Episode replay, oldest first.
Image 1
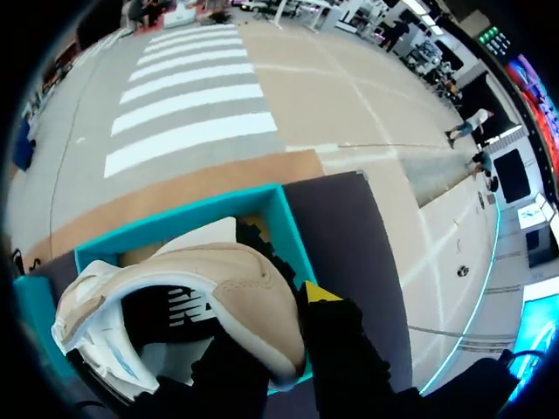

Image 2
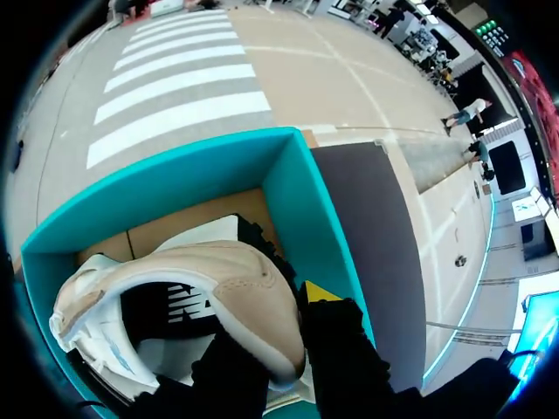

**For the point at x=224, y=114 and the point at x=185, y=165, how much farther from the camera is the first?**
Along the optical axis, the point at x=224, y=114 lies beyond the point at x=185, y=165 by 0.94 metres.

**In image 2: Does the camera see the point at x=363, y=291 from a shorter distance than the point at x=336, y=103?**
Yes.

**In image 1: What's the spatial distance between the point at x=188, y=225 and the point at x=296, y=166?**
The distance separating the point at x=188, y=225 and the point at x=296, y=166 is roughly 1.06 metres.

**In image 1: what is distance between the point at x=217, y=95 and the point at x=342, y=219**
The actual distance between the point at x=217, y=95 and the point at x=342, y=219 is close to 1.55 metres.

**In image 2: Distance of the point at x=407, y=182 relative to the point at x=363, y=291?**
The vector from the point at x=363, y=291 to the point at x=407, y=182 has a length of 1.75 metres.

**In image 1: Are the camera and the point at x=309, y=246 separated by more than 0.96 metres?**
No.

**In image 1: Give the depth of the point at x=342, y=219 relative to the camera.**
The distance from the camera to the point at x=342, y=219 is 0.45 metres.

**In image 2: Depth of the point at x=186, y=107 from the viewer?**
The depth of the point at x=186, y=107 is 0.96 metres.

